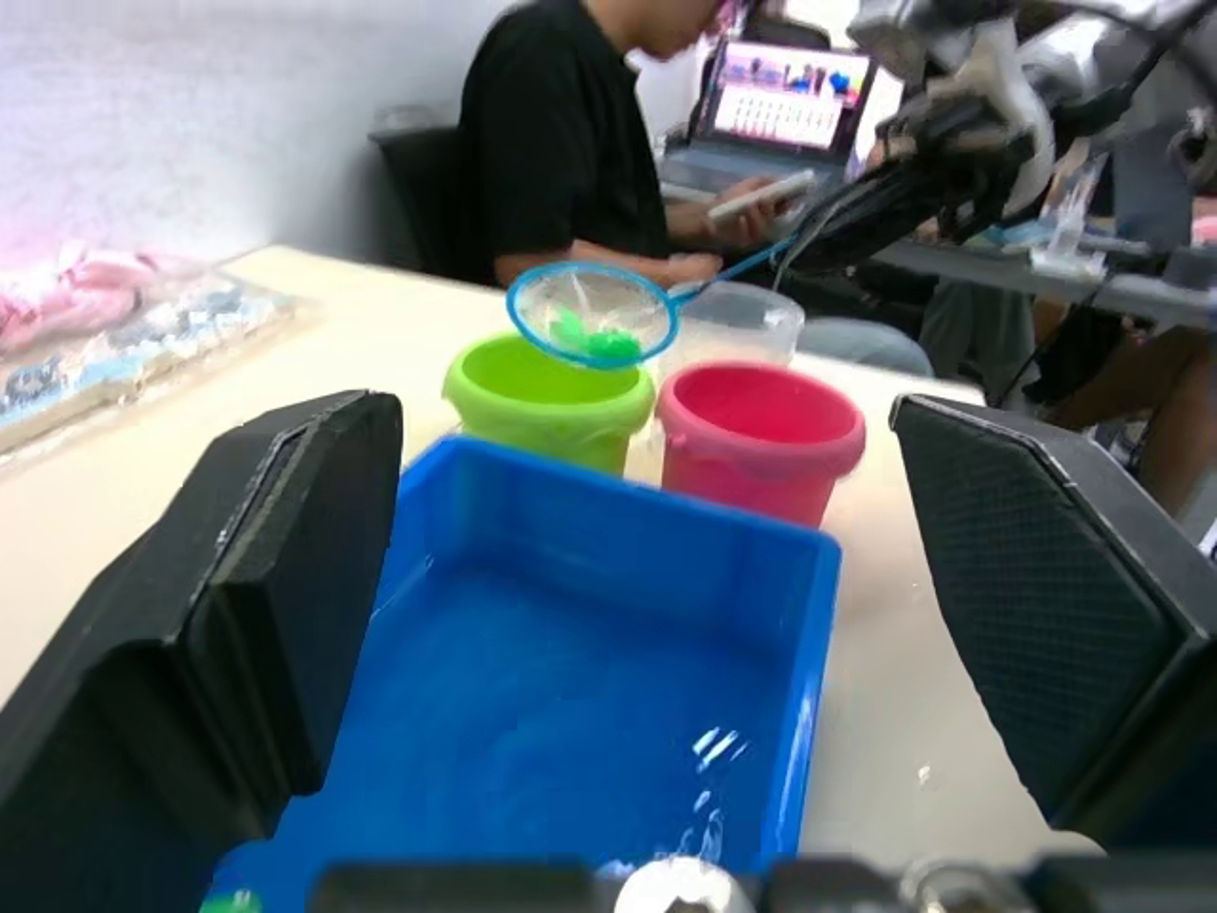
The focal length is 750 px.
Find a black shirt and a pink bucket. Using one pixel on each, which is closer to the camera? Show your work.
Black shirt: at (552, 118), depth: about 96.0 cm
Pink bucket: at (750, 461), depth: about 36.8 cm
Comparison: 36.8 < 96.0
Answer: pink bucket
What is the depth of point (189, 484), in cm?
6.6
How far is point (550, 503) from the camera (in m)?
0.355
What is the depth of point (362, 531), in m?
0.082
